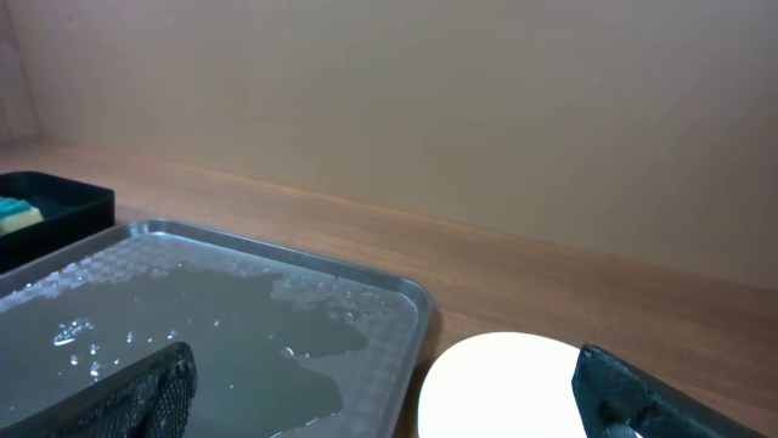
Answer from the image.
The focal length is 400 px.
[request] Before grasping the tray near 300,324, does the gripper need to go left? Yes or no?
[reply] yes
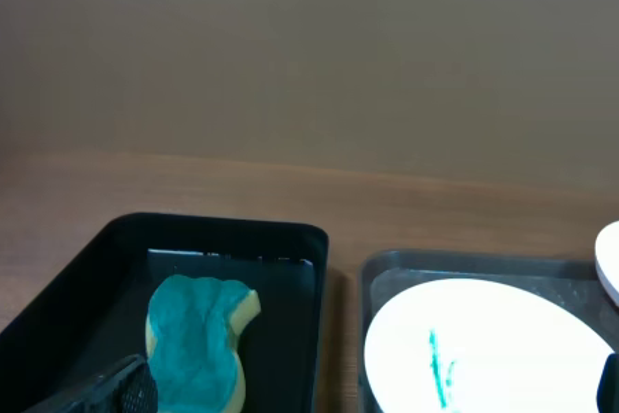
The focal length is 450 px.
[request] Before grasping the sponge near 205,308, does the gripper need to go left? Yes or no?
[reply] yes
